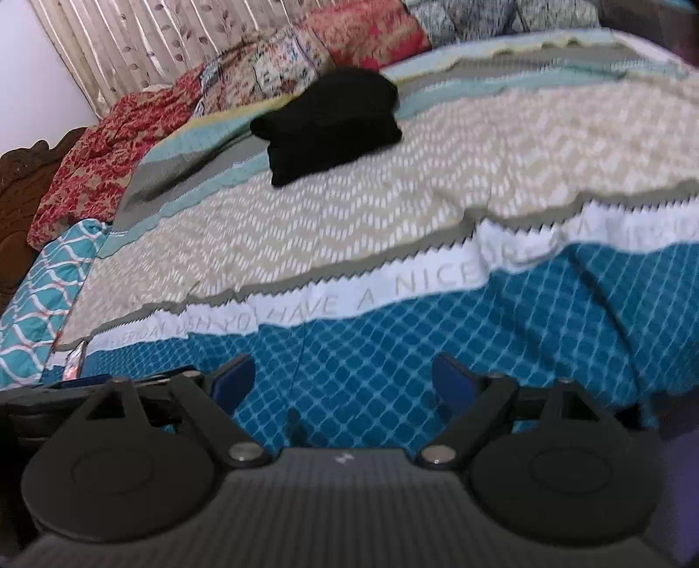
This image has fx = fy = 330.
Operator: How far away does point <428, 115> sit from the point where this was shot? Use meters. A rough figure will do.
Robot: 0.40 m
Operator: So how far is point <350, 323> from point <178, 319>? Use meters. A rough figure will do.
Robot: 0.22 m
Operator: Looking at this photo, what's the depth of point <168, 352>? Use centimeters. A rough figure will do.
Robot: 31 cm
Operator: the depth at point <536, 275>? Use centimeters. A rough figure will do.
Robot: 19 cm
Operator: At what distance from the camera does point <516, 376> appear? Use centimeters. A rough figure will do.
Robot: 16 cm
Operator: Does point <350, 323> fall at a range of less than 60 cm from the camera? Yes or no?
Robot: yes
